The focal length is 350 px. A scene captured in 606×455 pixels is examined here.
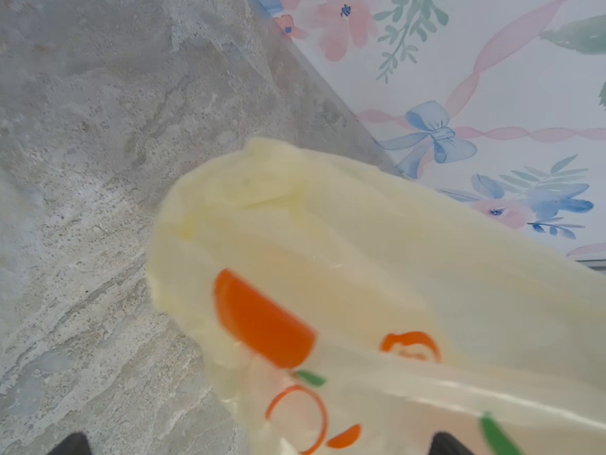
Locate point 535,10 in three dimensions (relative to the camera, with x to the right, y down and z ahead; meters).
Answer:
(0.230, -0.202, 0.396)

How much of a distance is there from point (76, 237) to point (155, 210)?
0.062m

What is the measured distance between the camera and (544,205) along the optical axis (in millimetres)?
686

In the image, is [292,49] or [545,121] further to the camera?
[545,121]

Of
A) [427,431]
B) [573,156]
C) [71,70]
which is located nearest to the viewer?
[427,431]

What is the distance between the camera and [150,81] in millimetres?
281

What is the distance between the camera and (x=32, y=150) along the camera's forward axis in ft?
0.692

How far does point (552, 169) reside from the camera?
59.9 centimetres

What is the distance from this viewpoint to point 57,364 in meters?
0.206

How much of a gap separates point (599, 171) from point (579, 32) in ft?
0.858

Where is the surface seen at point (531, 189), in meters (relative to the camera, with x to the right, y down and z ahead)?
(0.382, -0.058, 0.648)

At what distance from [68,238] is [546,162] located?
64.8 centimetres

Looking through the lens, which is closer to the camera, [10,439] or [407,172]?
[10,439]

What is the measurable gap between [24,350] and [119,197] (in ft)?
0.367

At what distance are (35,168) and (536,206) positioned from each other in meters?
0.759

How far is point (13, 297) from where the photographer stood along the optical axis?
0.634ft

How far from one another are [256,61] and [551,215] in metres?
0.620

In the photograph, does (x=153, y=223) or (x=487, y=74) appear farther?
(x=487, y=74)

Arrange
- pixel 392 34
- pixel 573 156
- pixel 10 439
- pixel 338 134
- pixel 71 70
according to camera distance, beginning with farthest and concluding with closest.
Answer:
pixel 573 156
pixel 338 134
pixel 392 34
pixel 71 70
pixel 10 439

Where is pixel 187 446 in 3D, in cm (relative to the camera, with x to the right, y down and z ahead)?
(-9.5, 16.8, 26.9)

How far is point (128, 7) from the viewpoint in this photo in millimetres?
273

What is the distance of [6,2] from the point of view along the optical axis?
0.690 ft

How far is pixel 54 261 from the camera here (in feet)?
0.698
